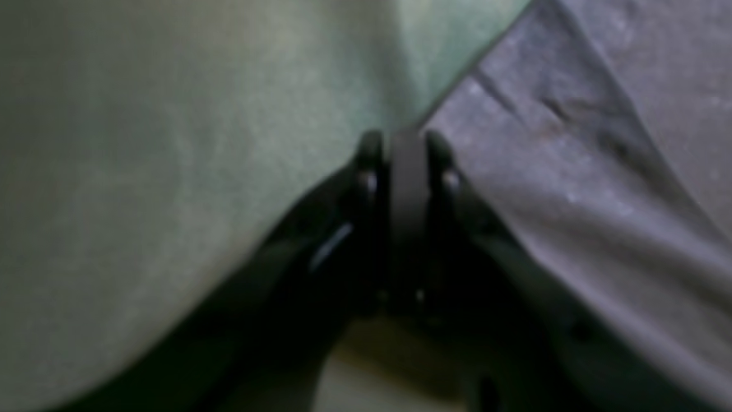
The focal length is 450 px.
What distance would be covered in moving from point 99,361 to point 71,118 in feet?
0.231

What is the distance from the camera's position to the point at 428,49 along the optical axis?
0.537 ft

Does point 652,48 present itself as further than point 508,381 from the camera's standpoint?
Yes

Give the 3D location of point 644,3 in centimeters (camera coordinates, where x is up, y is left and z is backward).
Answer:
(9.2, -12.7, -19.1)

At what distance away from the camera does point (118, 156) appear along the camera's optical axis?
0.137 m

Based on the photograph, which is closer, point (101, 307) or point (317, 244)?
point (317, 244)

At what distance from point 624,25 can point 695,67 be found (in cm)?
4.5

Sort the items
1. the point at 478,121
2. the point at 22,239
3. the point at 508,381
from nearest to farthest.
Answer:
the point at 508,381 → the point at 22,239 → the point at 478,121

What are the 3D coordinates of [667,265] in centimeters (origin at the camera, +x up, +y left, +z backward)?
(-2.4, -12.3, -17.6)

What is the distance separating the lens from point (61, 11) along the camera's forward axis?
0.136 meters

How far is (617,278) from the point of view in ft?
0.558

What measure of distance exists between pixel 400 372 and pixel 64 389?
0.315ft

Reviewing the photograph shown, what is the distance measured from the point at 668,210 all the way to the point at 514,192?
0.248ft

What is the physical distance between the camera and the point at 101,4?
5.44 inches

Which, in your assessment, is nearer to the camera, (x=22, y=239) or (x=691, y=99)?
(x=22, y=239)

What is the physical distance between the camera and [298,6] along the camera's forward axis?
0.153 metres

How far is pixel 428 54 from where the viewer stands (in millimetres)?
163

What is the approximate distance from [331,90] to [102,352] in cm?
10.5

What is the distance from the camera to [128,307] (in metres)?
0.135

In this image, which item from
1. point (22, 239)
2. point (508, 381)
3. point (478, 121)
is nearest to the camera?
point (508, 381)

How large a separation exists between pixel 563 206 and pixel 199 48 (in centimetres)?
13.9

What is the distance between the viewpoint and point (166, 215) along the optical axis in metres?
0.139

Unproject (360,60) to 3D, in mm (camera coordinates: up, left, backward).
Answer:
(52, 2, -157)
